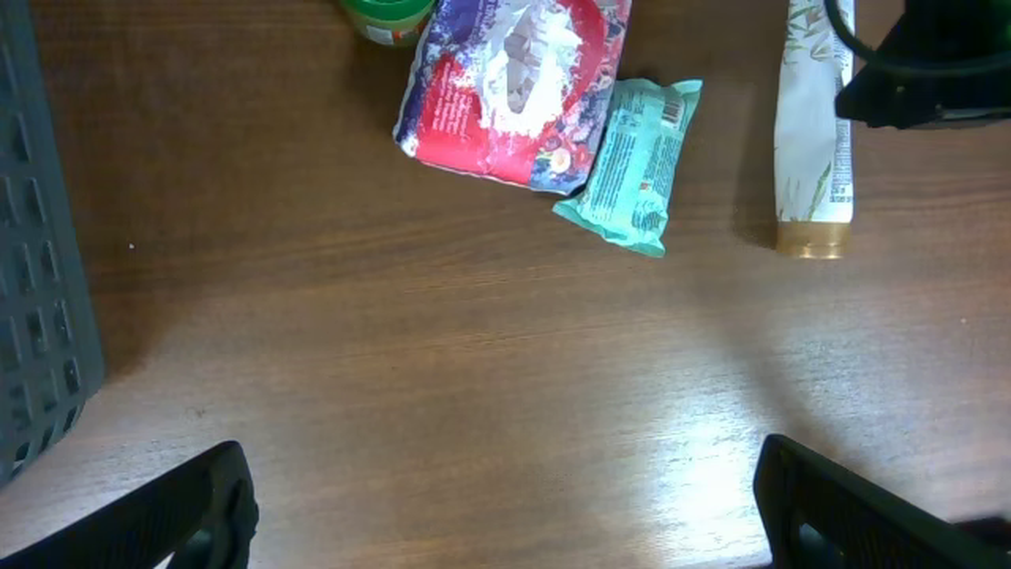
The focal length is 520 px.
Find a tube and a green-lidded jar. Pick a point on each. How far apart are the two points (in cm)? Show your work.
Tube: pixel (815, 70), depth: about 35.4 cm
Green-lidded jar: pixel (402, 22), depth: about 29.7 cm
Difference across the image: about 27.6 cm
Depth difference = 35.4 - 29.7 = 5.7 cm
Straight-line distance = sqrt(difference across the image^2 + depth difference^2) = sqrt(27.6^2 + 5.7^2) = 28.2 cm
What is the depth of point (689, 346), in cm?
42.3
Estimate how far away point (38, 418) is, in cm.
29.5
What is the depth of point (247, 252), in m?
0.366
